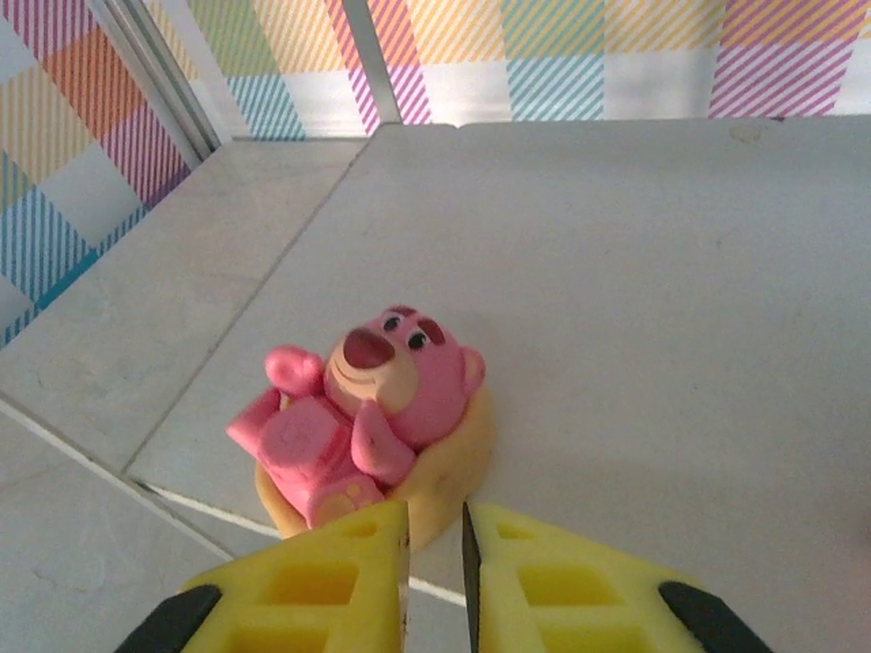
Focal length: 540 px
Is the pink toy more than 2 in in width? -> no
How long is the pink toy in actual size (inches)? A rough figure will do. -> 2 in
